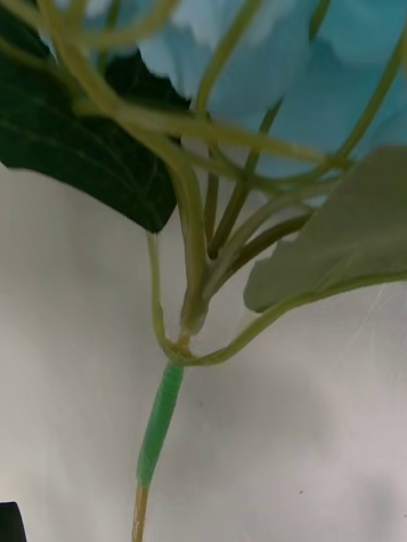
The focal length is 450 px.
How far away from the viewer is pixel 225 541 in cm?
13.3

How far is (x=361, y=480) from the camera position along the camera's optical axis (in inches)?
4.85

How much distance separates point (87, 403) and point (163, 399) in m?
0.023

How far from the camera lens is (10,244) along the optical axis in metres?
0.118

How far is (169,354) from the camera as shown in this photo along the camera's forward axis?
0.394 feet

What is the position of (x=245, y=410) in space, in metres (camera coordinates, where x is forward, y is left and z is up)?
(0.122, -0.012, -0.039)

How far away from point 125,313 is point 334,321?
5.4 centimetres

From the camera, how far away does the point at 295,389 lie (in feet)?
0.391

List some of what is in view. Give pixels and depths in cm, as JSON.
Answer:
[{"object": "green-wrapped stem", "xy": [157, 425], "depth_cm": 12.4}]

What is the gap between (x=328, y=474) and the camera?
124 millimetres

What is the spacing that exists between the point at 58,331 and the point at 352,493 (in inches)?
3.75

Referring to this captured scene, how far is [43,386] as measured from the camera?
0.127 meters

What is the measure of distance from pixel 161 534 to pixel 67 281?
0.275 feet

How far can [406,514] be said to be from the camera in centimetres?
12.4

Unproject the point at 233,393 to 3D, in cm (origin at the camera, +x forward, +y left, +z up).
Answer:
(12.1, -0.8, -3.3)
